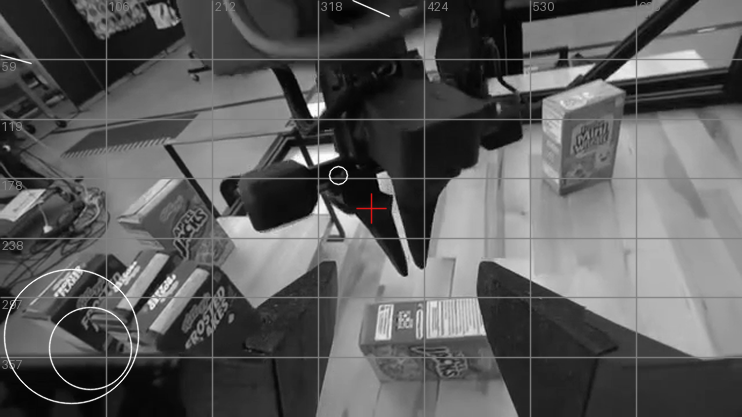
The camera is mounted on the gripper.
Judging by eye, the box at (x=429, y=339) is 30.5 centimetres from the camera.
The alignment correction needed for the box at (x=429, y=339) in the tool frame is 3.4 centimetres right and 14.7 centimetres down.
